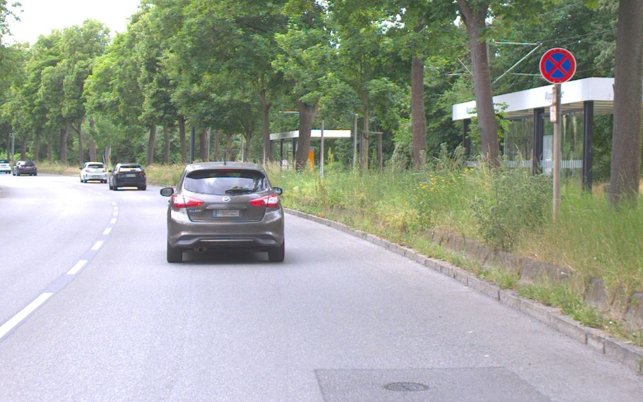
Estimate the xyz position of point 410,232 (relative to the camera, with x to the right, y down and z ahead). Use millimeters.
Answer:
(1554, 546, 26737)

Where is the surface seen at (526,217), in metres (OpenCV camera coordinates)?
(2.57, 0.21, 19.20)

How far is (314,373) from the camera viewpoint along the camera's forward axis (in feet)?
37.6

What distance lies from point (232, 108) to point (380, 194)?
38715 mm

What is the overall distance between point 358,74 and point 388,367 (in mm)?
33186

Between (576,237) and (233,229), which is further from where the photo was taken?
(233,229)

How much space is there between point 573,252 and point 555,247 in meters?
0.76

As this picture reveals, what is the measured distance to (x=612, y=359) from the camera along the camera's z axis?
1218 cm

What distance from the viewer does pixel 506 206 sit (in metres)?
20.5

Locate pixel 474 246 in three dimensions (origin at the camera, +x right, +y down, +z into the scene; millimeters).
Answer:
(1969, 584, 19755)

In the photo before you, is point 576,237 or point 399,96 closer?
point 576,237

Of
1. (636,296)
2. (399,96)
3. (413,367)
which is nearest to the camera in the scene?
(413,367)

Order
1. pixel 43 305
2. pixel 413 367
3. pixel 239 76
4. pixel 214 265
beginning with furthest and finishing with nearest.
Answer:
pixel 239 76 > pixel 214 265 > pixel 43 305 > pixel 413 367

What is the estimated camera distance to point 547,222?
1886 cm

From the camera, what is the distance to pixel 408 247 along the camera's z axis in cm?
2540

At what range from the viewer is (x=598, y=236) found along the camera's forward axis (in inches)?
625

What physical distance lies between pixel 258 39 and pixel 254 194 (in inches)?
1328

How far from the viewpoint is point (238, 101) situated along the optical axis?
71687 millimetres

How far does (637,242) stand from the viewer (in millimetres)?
14353

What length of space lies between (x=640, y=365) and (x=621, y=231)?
3.90 meters

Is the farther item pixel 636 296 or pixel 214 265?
pixel 214 265

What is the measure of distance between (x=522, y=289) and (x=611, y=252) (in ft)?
6.58

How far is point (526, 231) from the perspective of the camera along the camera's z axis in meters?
19.0
